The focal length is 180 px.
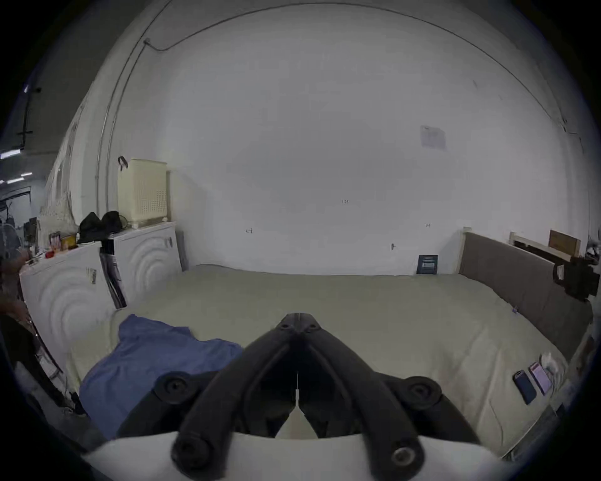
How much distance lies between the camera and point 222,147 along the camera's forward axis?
1080 mm

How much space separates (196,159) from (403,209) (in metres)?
1.54

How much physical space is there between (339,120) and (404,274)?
3.720 ft

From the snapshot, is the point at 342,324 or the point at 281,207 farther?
the point at 281,207

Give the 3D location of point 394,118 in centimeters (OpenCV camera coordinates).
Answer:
(62.3, -81.6, 89.2)

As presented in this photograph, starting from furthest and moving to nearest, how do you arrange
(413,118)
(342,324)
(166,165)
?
(166,165), (413,118), (342,324)

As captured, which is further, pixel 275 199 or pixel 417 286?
pixel 275 199

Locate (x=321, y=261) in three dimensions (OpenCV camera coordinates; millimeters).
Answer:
(134, 136, 1159)

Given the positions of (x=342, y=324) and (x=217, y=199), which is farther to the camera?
(x=217, y=199)

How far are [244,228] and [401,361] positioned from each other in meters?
1.14

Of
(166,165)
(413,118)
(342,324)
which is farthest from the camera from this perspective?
(166,165)

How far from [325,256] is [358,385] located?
1.11 m

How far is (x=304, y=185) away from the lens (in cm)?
107.4

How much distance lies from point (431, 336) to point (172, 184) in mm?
1914

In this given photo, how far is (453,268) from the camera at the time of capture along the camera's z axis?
1.04m

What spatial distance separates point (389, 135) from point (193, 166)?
1.43 m

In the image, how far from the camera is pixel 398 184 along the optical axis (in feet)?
3.27

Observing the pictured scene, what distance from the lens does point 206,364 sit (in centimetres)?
38.4

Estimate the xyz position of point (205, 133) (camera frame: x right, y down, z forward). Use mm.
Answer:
(-729, -824, 1069)

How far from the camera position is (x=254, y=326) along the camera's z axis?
0.60 metres

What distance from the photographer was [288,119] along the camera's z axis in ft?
3.24

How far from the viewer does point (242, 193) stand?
113.6 cm

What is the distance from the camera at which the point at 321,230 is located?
1.12 m
